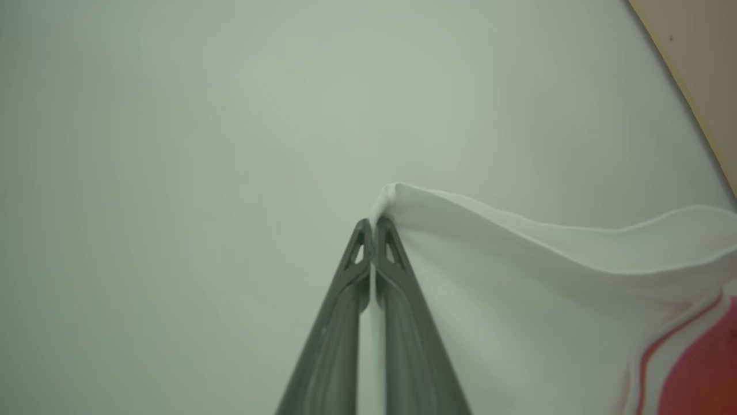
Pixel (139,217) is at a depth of 392 mm.
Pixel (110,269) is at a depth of 380 mm.
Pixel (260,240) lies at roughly 429 mm from the camera.
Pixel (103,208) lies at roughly 386 mm from the camera.
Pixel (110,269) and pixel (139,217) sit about 83 mm from each other.
